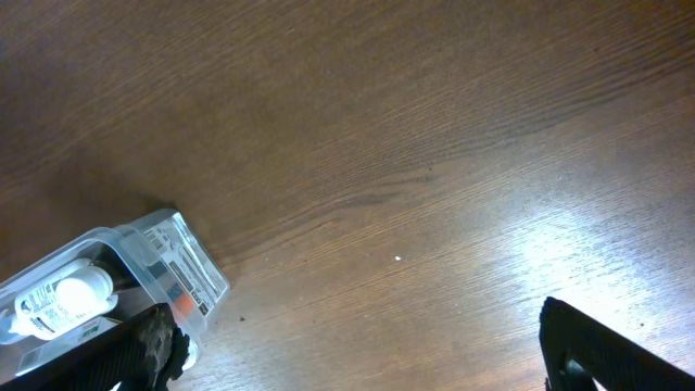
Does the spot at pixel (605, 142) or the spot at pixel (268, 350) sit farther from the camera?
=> spot at pixel (268, 350)
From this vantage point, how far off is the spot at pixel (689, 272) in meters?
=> 0.322
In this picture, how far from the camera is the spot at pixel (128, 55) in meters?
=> 0.316
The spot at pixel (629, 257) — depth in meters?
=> 0.324
